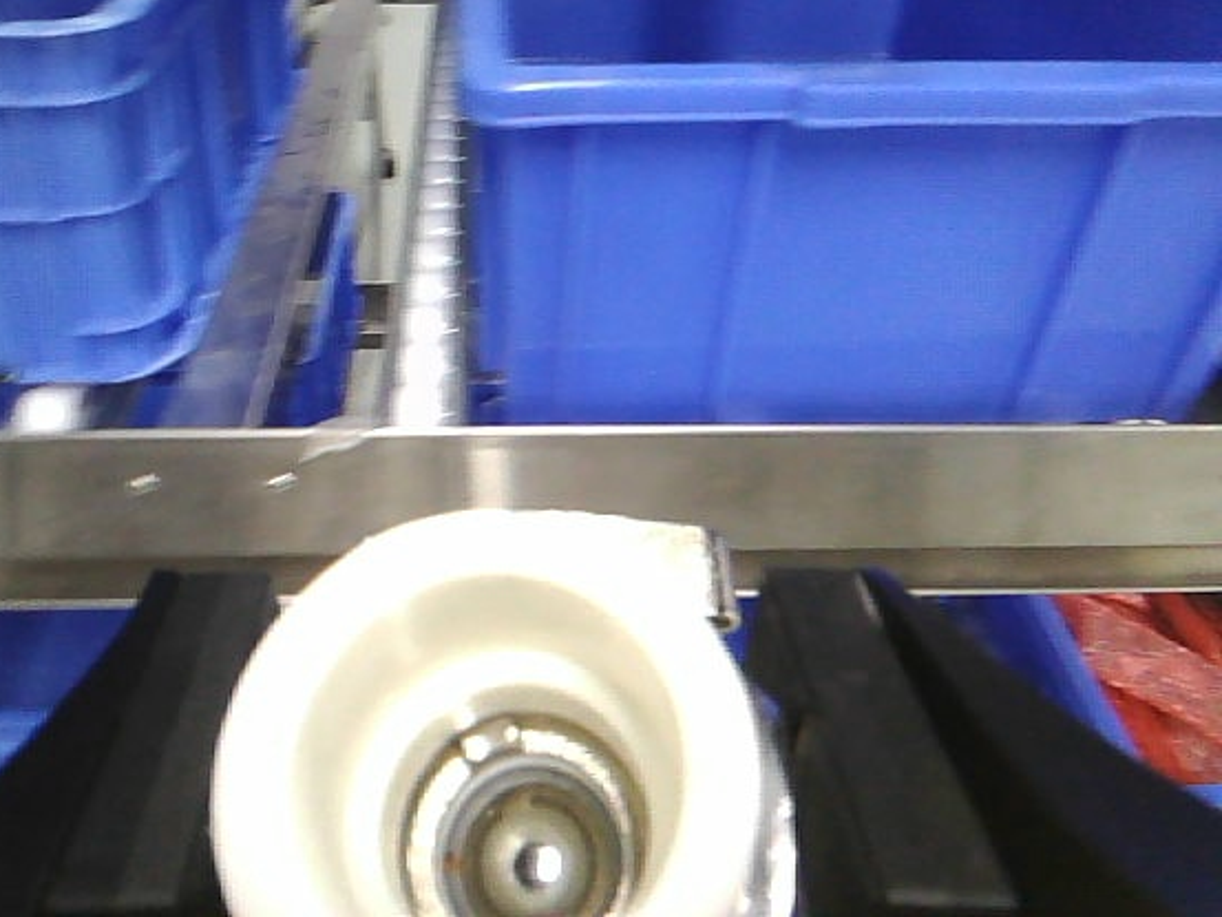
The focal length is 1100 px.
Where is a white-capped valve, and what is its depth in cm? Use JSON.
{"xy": [469, 708], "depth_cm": 11.0}
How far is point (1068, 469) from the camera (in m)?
0.496
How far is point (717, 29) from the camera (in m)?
0.829
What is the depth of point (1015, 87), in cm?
38.0
